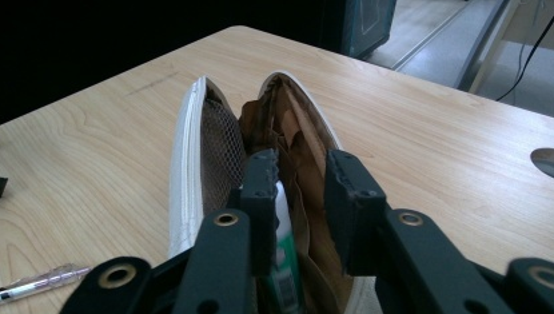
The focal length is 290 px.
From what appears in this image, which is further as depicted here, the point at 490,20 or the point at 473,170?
the point at 490,20

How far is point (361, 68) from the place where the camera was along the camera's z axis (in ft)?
1.44

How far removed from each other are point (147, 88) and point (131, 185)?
189 millimetres

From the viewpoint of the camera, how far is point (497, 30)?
1.25 metres

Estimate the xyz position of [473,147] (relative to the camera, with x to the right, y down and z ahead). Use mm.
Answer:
(208, -10, 306)

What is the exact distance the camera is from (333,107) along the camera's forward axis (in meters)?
0.37

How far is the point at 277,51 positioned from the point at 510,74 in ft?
5.48

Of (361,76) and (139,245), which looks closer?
(139,245)

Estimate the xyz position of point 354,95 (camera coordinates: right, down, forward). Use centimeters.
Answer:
(10.3, -8.2, 38.6)

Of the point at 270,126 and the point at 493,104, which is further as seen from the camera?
the point at 493,104

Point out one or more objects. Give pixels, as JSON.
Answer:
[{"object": "green label", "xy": [283, 243]}]

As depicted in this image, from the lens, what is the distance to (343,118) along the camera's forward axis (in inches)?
13.85

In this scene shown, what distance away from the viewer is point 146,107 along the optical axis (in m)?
0.39

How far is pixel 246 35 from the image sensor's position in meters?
0.55

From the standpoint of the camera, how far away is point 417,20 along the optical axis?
7.325 feet

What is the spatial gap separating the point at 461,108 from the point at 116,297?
15.96 inches

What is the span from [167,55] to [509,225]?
51.7 centimetres

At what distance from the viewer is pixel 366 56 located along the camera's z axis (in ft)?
6.03
